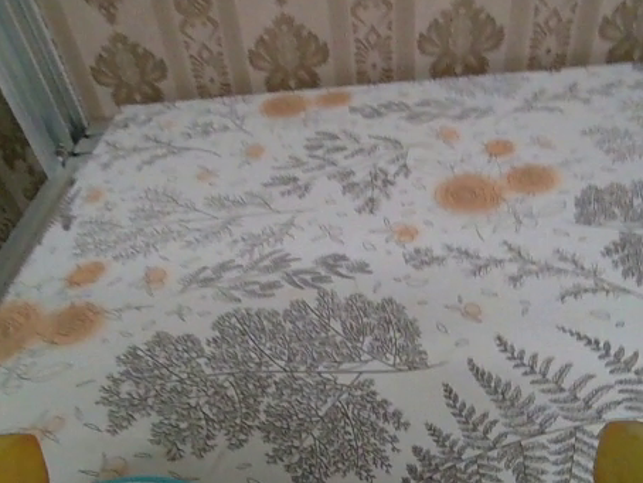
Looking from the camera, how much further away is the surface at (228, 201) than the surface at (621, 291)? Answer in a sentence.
The surface at (228, 201) is farther by 9.0 centimeters.
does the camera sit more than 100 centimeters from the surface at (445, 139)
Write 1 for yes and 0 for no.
0
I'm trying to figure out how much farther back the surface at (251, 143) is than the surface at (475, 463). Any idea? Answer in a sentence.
It's 19.9 centimeters deeper.
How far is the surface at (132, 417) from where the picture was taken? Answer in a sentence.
That's 25.0 centimeters.
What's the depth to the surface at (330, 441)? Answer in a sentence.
The camera is 23.1 centimeters from the surface at (330, 441).
